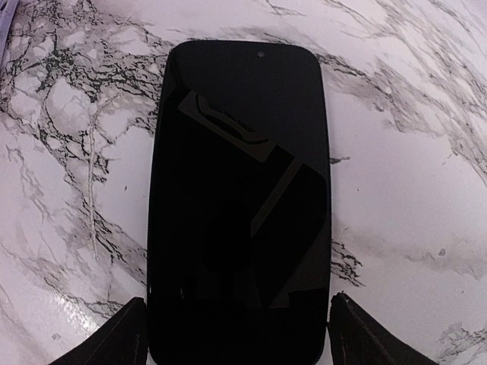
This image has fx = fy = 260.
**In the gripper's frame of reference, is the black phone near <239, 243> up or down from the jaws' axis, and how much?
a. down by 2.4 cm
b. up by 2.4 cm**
b

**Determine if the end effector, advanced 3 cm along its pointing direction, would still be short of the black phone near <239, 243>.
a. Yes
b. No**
b

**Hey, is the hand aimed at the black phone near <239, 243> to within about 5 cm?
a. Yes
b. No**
a

